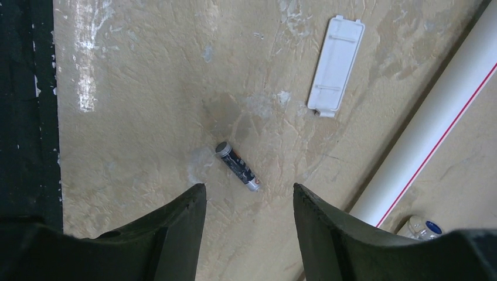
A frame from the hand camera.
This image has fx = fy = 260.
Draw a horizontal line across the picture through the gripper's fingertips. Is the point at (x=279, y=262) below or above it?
Below.
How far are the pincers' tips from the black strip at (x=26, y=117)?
Roughly 0.125 m.
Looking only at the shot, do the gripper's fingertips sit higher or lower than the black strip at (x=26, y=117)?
Lower.
